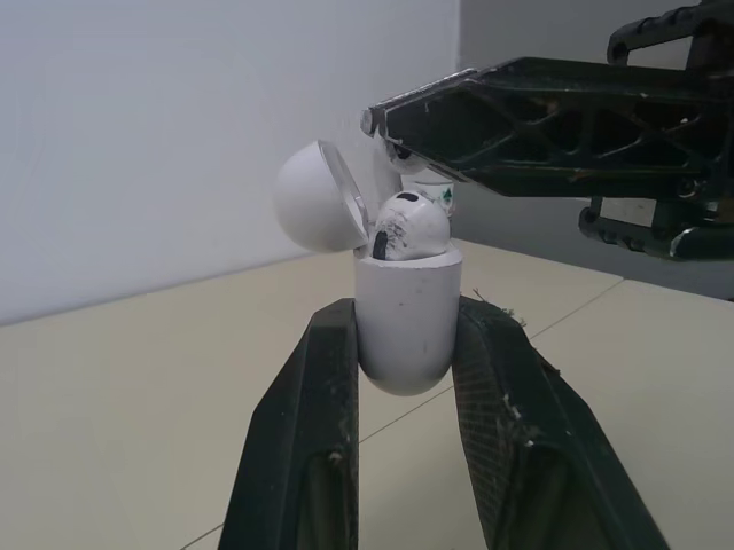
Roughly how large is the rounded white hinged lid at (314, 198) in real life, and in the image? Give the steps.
Actual size ≈ 2.0 cm
Endpoints: (293, 156), (341, 250)
Size in the image = √((341 − 293)² + (250 − 156)²) = 106 px
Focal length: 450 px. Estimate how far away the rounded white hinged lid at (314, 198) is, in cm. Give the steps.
Distance from the camera = focal length × actual size ÷ size in the image = 450 × 2.0 ÷ 106 = 8.5 cm
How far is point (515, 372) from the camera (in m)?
0.07
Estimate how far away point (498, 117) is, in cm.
8.5
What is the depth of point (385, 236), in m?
0.08
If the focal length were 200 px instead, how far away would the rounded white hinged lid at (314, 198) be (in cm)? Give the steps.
Distance from the camera = focal length × actual size ÷ size in the image = 200 × 2.0 ÷ 106 = 3.8 cm
